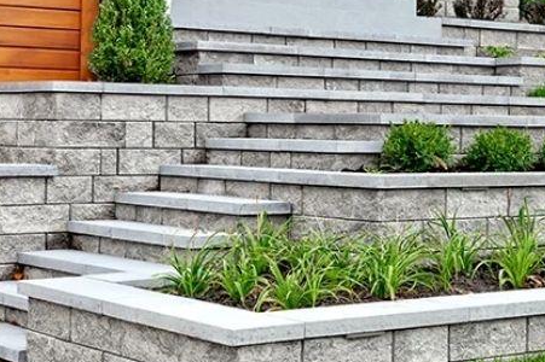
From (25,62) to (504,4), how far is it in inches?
213

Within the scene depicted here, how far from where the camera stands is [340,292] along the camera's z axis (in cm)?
451

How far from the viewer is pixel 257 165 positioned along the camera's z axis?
20.9ft

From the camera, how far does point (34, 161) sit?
6.42 m

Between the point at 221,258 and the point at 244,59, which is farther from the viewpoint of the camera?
the point at 244,59

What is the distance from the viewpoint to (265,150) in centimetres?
627

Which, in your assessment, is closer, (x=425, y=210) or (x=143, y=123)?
(x=425, y=210)

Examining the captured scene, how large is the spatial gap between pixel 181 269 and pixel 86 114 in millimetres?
1935

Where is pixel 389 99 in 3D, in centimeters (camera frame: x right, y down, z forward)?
(72, -50, 699)

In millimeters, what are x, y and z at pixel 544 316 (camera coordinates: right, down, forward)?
(1070, 535, 4465)

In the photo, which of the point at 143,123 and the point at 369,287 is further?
the point at 143,123

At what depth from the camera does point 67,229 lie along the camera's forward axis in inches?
250

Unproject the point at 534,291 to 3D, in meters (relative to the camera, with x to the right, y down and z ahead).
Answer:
(1.07, 0.45, 4.63)

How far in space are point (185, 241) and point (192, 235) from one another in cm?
6

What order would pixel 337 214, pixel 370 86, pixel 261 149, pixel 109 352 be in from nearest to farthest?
pixel 109 352 → pixel 337 214 → pixel 261 149 → pixel 370 86

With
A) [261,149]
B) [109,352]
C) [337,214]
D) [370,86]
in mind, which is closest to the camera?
[109,352]

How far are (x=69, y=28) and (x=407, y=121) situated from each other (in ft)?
8.04

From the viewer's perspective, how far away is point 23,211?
20.5 feet

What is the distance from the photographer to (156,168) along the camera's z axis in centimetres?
655

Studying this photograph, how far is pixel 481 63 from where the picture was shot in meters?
8.39

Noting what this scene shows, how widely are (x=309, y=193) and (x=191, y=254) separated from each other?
638 millimetres

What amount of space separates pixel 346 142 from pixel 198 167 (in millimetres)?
921

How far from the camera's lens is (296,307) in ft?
14.2
